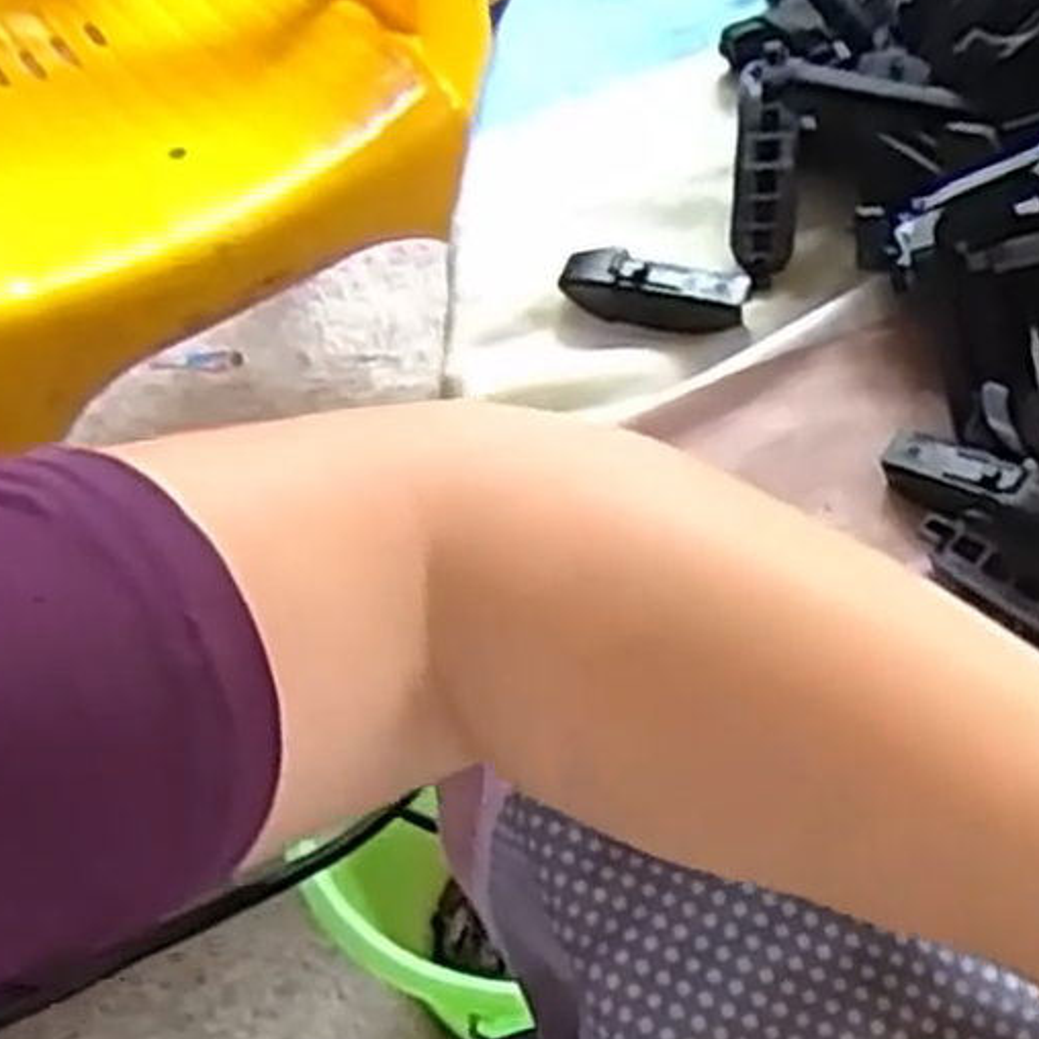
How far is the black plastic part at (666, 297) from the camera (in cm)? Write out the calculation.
Endpoints: (558, 279), (744, 308)
Physical size ≈ 5.2 cm
Size in the image = √((744 - 558)² + (308 - 279)²) = 188 px
Focal length ≈ 1510 px
Distance = focal length × physical size / size in the image = 1510 × 5.2 / 188 = 41.8 cm
